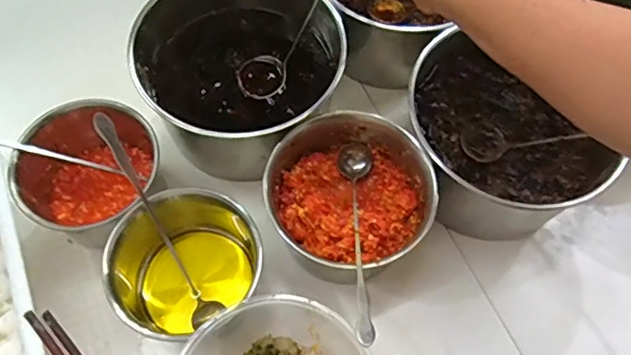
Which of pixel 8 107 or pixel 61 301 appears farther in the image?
pixel 8 107

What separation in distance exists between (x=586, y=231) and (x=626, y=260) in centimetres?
4.9

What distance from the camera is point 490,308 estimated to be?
572 mm

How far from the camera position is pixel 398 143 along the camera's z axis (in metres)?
0.544

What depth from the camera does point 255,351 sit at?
51.9cm

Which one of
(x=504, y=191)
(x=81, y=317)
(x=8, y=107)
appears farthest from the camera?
(x=8, y=107)

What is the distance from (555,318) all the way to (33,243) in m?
0.561

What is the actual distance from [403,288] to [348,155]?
6.00 inches

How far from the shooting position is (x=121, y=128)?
612 mm

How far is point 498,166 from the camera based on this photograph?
24.44 inches

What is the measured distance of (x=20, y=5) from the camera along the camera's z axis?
0.706 metres

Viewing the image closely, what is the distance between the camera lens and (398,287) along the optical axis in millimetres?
570

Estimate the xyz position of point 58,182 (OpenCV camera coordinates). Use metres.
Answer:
(-0.281, 0.005, 0.592)

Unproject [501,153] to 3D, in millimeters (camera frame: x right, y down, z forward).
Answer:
(213, -28, 618)

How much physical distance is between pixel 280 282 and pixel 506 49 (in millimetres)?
327

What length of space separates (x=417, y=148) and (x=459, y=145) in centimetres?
9.9

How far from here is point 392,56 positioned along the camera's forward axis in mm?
669

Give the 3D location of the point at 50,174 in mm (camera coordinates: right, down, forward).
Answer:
(-290, -4, 593)

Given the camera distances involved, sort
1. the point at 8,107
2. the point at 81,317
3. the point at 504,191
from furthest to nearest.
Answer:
the point at 8,107, the point at 504,191, the point at 81,317

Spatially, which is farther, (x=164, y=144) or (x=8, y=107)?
(x=8, y=107)

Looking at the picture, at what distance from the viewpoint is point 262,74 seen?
0.572 meters

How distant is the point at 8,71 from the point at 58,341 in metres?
0.470
